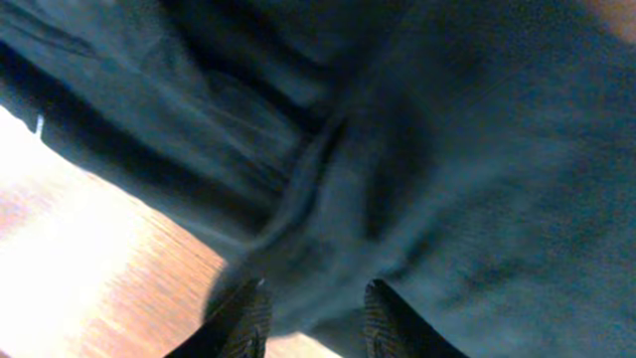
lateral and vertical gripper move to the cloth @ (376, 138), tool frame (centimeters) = right 2.3 and up 3.4
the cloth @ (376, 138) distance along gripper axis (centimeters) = 4.5
